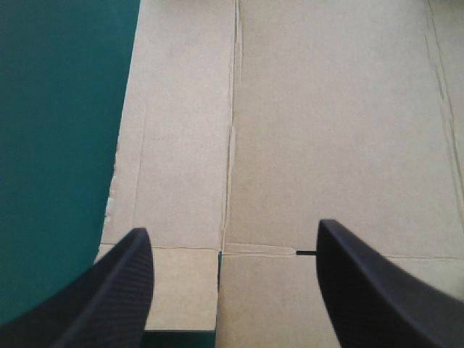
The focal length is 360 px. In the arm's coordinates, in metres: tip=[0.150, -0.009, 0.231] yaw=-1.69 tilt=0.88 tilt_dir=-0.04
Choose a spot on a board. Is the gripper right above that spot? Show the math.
Board: at (326, 130)
Where the gripper would land: (255, 309)
Offset right in the image: about 0.073 m
Offset up in the image: about 0.146 m
Image right, in the arm's axes = (cos(yaw), sin(yaw)) = (cos(-1.69), sin(-1.69)) = (-0.119, -0.993)
Image up, in the arm's axes = (-sin(yaw), cos(yaw)) = (0.993, -0.119)
Move = offset right * image right + offset up * image up = 0.073 * (-0.119, -0.993) + 0.146 * (0.993, -0.119) = (0.136, -0.090) m
Target = tip + move = (0.150, -0.009) + (0.136, -0.090) = (0.286, -0.099) m
Length of the move = sqrt(0.136^2 + (-0.090)^2) = 0.163 m
Lined up (within 0.02 m)? 0.163 >= 0.02, so no
